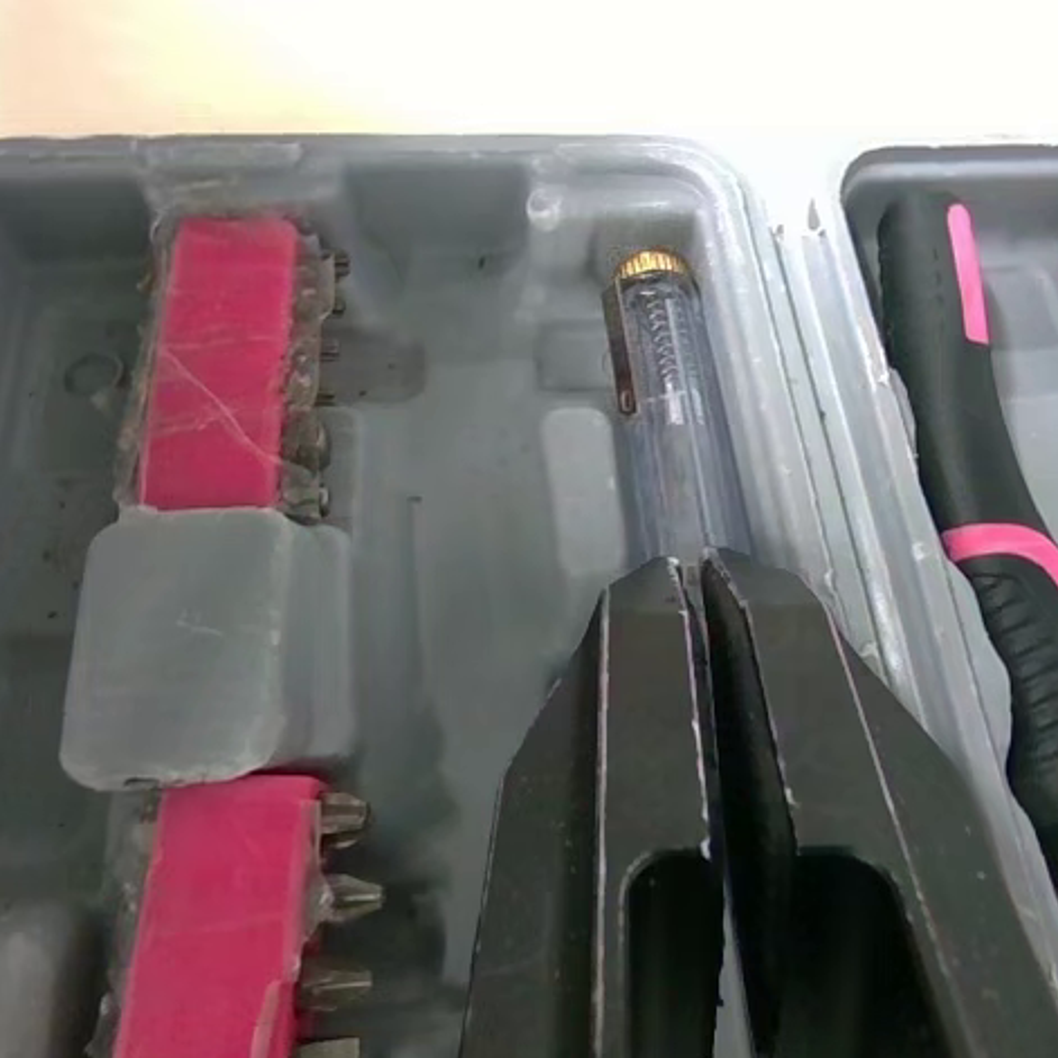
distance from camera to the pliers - 10.7 cm.
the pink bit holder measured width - 2.1 cm.
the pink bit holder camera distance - 11.4 cm.
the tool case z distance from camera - 11.8 cm.
